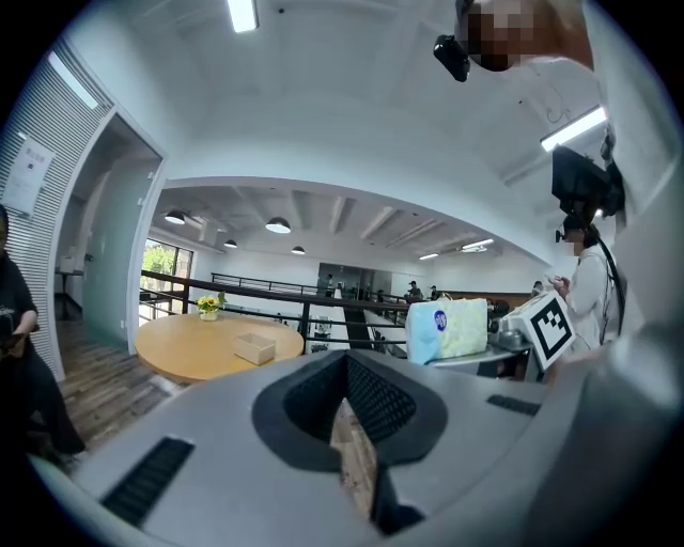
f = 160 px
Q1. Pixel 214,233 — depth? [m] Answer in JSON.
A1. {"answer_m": 3.97}

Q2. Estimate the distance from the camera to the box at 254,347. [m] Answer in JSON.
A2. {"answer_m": 0.56}

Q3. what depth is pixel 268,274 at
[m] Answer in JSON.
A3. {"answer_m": 5.86}

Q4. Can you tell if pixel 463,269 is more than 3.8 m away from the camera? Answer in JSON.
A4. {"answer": true}

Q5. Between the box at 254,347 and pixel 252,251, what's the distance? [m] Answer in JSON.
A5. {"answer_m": 6.20}

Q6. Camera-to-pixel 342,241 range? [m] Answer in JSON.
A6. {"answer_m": 6.33}

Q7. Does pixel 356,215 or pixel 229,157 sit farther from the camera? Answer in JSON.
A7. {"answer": "pixel 356,215"}

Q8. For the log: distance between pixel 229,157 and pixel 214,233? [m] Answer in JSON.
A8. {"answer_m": 3.64}

